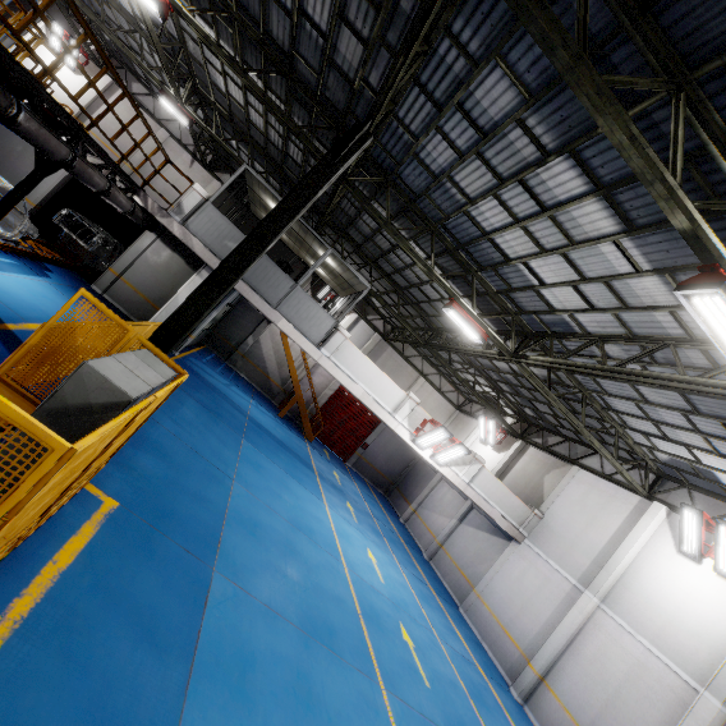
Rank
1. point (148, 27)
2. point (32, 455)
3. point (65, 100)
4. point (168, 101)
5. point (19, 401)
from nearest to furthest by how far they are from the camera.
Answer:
point (32, 455)
point (19, 401)
point (148, 27)
point (168, 101)
point (65, 100)

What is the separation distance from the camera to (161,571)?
6.02 meters

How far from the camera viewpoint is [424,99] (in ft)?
26.8

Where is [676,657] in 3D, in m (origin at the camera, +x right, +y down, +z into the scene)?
(8.50, 7.96, 11.29)

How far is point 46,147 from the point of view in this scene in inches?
306

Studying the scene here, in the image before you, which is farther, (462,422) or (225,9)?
(462,422)

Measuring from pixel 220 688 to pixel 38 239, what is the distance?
17.3 metres

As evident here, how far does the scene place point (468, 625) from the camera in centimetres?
1665

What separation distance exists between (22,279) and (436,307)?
14.6 meters

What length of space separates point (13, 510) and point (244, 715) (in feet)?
13.6

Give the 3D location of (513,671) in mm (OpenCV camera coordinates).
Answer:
(5147, 10543, 14263)

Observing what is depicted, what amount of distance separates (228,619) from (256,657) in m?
0.67

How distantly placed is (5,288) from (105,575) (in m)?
8.79

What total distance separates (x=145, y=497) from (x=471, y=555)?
1660 cm

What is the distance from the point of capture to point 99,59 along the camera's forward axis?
74.2 ft

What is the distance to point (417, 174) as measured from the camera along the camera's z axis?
1061 cm

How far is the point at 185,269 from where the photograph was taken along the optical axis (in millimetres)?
17267

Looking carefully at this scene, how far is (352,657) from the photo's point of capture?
801cm

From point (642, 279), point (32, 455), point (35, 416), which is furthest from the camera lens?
point (642, 279)

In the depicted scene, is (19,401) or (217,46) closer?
(19,401)

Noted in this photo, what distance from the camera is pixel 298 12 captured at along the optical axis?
873cm

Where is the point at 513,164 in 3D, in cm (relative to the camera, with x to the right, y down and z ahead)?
(294, -389, 790)

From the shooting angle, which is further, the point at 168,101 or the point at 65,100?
the point at 65,100
